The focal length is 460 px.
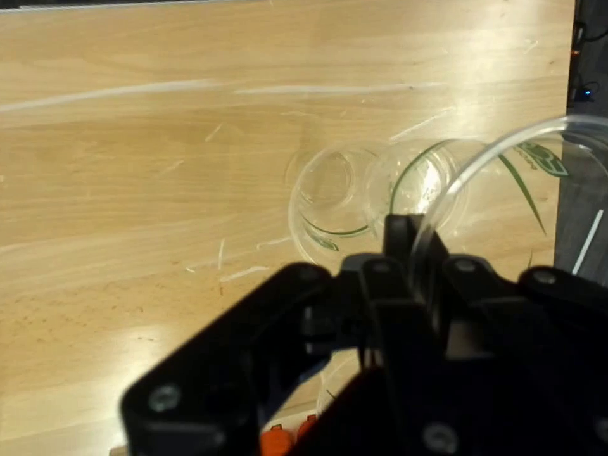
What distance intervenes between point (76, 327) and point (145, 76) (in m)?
0.208

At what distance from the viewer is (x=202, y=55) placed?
0.351m

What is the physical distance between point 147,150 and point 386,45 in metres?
0.204

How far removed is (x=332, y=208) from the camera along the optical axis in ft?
1.300

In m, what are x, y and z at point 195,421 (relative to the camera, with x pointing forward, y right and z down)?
(0.078, -0.018, 0.032)

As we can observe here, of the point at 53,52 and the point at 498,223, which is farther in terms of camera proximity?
the point at 498,223

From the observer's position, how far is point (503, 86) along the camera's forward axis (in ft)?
1.285

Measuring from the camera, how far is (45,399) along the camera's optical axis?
401mm

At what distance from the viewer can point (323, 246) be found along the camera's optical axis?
0.404m

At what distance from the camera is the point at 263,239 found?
0.394 meters

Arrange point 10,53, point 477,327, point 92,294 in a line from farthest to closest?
point 92,294 → point 10,53 → point 477,327

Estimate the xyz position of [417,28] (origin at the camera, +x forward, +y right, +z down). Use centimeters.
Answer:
(36.9, 9.2, -16.1)

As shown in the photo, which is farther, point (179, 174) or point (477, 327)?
point (179, 174)

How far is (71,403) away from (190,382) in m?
0.385

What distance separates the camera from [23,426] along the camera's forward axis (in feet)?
1.328

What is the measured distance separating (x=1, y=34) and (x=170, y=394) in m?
0.346

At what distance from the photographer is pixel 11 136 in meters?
0.346

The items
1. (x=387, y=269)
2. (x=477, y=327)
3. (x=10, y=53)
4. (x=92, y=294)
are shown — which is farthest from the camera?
(x=92, y=294)

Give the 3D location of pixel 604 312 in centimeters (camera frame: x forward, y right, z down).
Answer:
(10.3, 6.9, 1.9)

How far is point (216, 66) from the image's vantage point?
35.4 cm

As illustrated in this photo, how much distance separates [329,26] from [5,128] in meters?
0.246

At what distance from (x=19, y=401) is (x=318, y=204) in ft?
0.971

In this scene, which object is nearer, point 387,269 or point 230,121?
point 387,269
